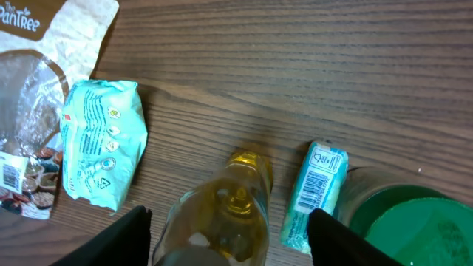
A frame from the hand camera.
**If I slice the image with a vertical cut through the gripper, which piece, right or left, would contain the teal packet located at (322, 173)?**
Right

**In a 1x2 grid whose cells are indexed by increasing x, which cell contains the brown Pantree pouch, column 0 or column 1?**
Column 0

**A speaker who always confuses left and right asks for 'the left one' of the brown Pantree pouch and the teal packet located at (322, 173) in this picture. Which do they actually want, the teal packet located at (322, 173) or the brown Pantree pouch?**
The teal packet

